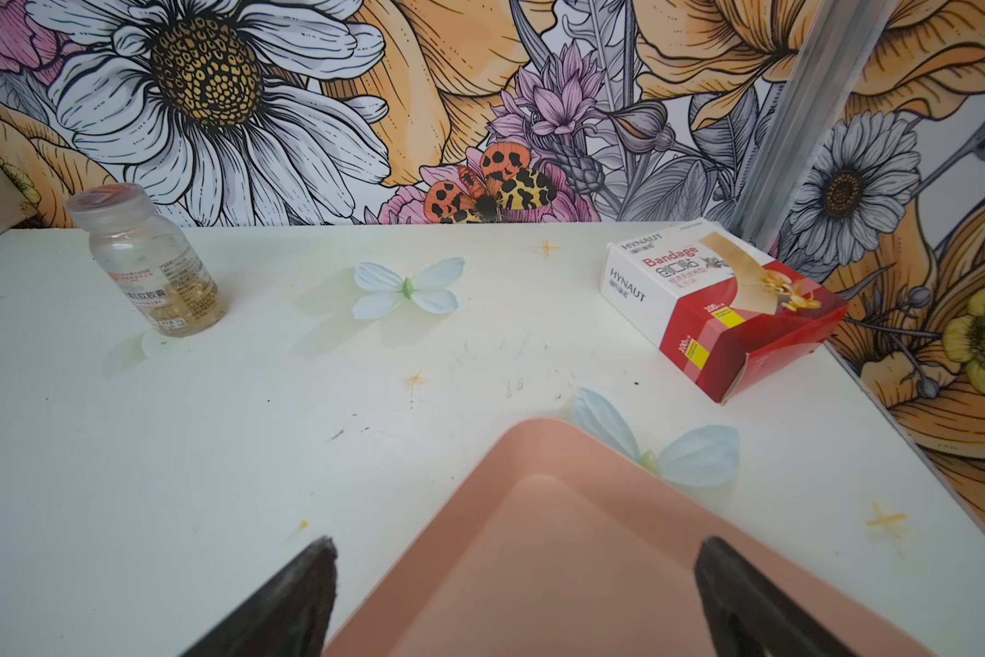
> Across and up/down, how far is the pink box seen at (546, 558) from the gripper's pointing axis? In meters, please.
0.014 m to the right, 0.079 m down
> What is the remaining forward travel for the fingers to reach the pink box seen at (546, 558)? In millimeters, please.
53 mm
